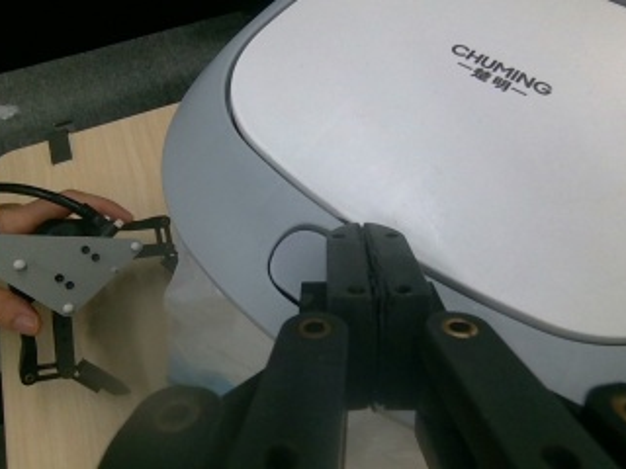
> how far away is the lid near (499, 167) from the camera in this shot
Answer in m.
Roughly 0.118m.
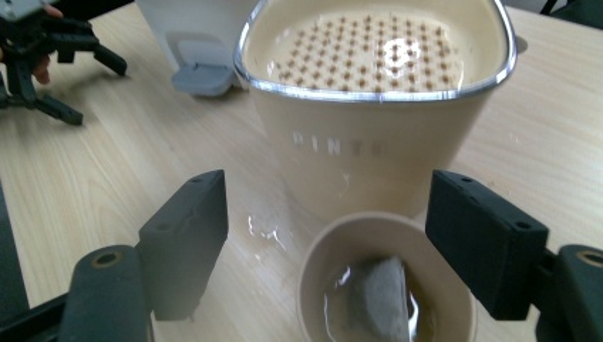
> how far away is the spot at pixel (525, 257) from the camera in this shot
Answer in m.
Roughly 0.067m.
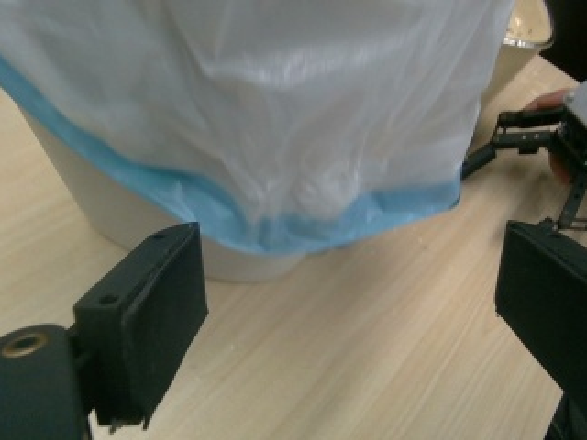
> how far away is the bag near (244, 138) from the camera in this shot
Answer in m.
Roughly 0.134m.
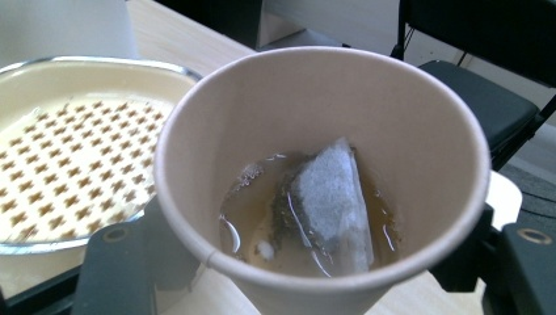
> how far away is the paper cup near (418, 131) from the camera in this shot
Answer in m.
Roughly 0.087m.
